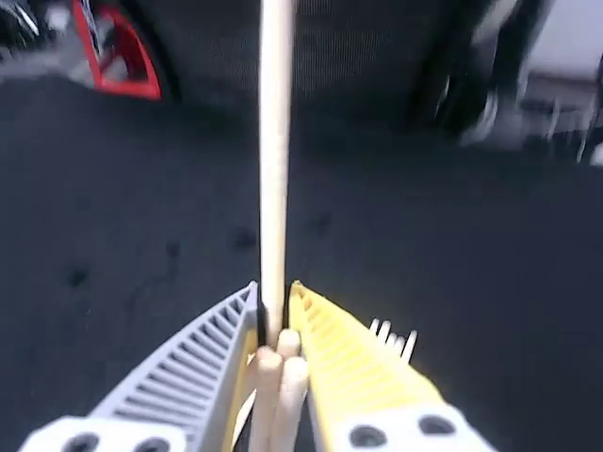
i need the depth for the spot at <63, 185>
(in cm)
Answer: 36.5 centimeters.
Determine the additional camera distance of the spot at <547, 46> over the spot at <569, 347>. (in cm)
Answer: 132.1 centimeters.
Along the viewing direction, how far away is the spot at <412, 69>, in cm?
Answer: 52.4 centimeters.
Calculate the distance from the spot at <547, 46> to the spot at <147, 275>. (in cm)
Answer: 182.3 centimeters.
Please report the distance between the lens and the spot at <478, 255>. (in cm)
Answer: 33.0 centimeters.
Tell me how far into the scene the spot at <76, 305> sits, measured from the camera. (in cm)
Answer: 29.8 centimeters.
